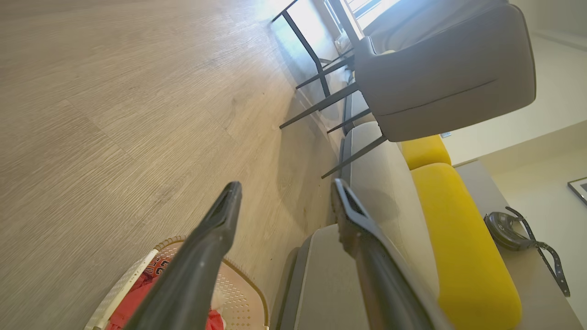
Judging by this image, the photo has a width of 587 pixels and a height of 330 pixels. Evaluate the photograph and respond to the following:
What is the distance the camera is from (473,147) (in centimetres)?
228.5

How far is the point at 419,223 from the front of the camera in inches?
46.63

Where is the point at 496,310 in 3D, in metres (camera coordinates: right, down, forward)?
(1.085, 0.816, 1.108)

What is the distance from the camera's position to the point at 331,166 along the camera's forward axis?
4.863 ft

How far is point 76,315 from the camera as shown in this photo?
347 millimetres

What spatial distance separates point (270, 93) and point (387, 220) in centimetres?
86.0

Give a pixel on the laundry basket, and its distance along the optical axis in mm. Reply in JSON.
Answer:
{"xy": [240, 299], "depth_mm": 501}

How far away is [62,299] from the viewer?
0.342 m

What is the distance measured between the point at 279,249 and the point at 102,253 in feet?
1.707

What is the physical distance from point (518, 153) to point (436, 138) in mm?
841

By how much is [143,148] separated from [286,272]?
60.1 cm

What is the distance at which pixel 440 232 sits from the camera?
4.895 feet

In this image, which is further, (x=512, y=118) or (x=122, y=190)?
(x=512, y=118)

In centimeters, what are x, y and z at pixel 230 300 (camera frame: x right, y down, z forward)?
(-13.9, 33.1, 50.5)

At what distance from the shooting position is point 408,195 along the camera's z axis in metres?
1.288

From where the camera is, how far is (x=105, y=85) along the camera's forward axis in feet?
1.802

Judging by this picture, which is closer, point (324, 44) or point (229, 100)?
point (229, 100)

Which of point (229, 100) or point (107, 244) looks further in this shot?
point (229, 100)
